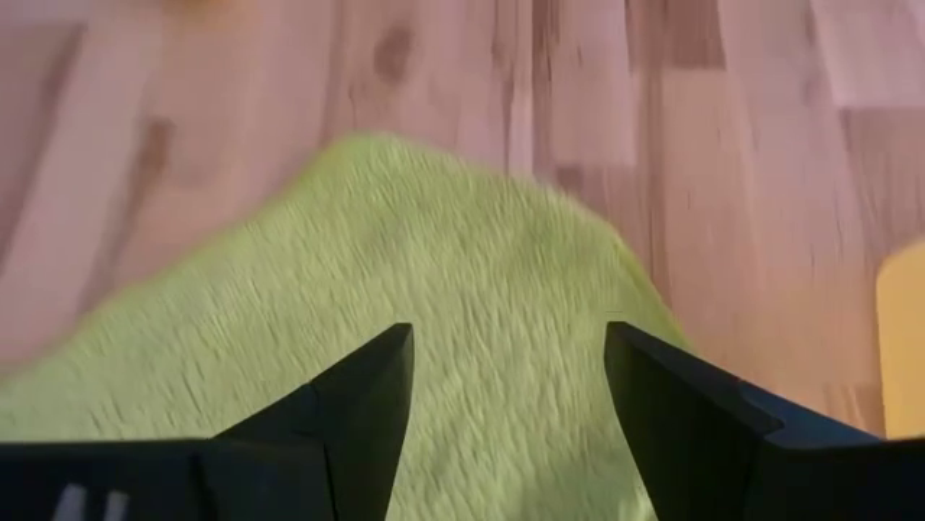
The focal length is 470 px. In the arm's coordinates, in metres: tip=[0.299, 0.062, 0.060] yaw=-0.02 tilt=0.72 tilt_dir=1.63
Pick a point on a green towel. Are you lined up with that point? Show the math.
Green towel: pixel (402, 238)
Where the gripper would land, going straight down: (508, 379)
Error right in the picture: about -0.044 m
Error up in the picture: about 0.059 m
Picture right, in the arm's axes = (cos(yaw), sin(yaw)) = (cos(-0.02), sin(-0.02)) = (1.000, -0.020)
Picture up, in the arm's axes = (-sin(yaw), cos(yaw)) = (0.020, 1.000)
Move = error right * picture right + error up * picture up = -0.044 * (1.000, -0.020) + 0.059 * (0.020, 1.000) = (-0.043, 0.060) m
New position = tip + move = (0.299, 0.062) + (-0.043, 0.060) = (0.256, 0.122) m
Distance to move = sqrt((-0.043)^2 + 0.060^2) = 0.074 m
Lined up (within 0.02 m)? 0.074 >= 0.02, so no
